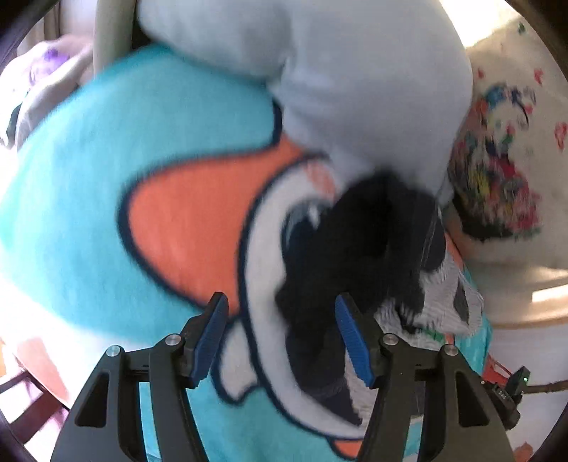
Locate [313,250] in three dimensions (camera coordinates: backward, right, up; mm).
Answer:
(-166, 24, -9)

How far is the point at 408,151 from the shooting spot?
0.167 meters

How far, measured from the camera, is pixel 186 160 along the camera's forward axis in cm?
13.5

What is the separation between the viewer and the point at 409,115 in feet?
0.428

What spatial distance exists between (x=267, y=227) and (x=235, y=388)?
118mm

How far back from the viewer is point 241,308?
0.136 m

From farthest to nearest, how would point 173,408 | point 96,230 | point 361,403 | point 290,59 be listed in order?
point 361,403 > point 290,59 > point 96,230 > point 173,408

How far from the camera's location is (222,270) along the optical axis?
135mm

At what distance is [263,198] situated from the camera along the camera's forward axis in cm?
15.9

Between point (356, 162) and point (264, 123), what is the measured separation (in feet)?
0.306

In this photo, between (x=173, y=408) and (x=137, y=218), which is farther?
(x=137, y=218)

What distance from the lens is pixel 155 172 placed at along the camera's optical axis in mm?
124

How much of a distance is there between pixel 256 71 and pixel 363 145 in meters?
0.118

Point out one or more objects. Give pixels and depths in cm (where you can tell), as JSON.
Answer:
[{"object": "pants", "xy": [436, 302]}, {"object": "blanket", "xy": [88, 177]}, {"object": "pale blue garment", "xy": [355, 89], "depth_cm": 12.3}]

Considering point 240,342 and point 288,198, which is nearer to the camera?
point 240,342

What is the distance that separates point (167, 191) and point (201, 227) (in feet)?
0.112

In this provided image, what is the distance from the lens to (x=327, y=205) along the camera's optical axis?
0.608 ft

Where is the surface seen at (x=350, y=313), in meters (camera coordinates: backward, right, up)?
(-0.091, 0.031, -0.034)
